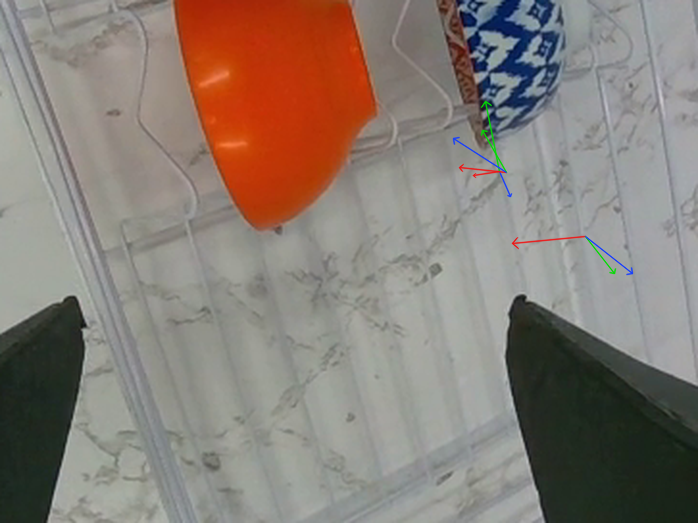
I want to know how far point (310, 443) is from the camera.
42.4 centimeters
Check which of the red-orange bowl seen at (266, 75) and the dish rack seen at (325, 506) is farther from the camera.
the dish rack
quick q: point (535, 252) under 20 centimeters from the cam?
no
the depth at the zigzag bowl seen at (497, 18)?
29.2 centimeters
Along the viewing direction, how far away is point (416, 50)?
41.4 centimeters
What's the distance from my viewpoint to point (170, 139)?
36.2 centimeters
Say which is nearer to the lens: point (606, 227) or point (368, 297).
point (368, 297)
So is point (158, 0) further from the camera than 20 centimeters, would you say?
yes
